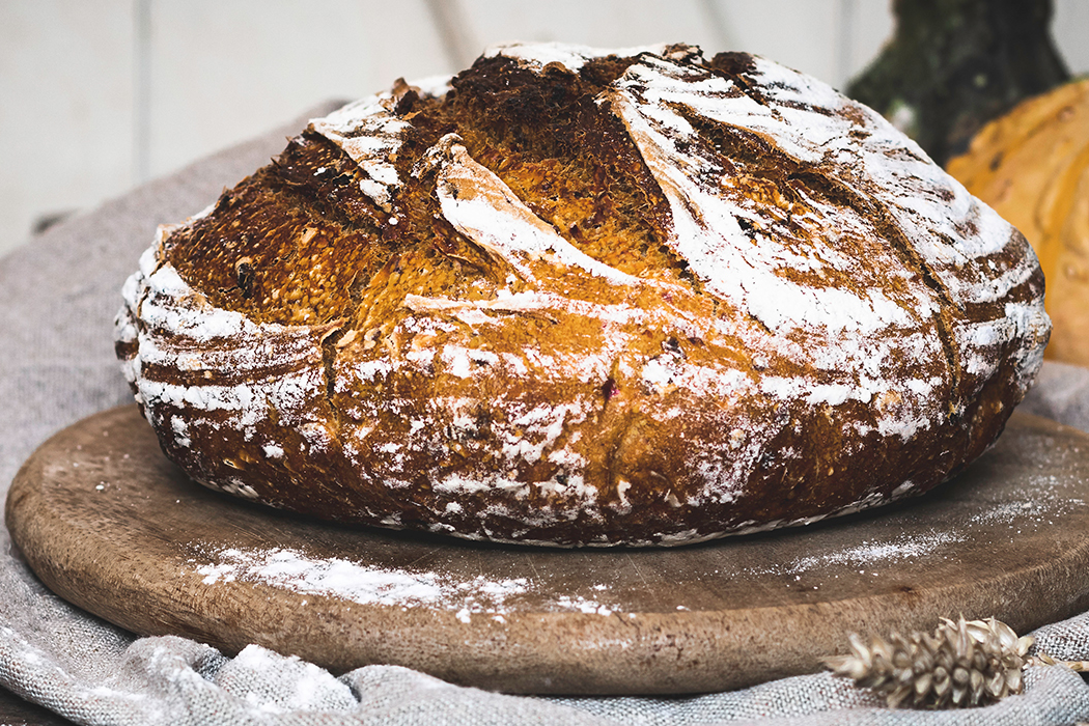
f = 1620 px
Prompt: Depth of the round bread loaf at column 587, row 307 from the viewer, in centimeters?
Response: Looks like 36.8 centimeters.

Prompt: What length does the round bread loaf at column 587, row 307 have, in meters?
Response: 0.221 meters end to end.

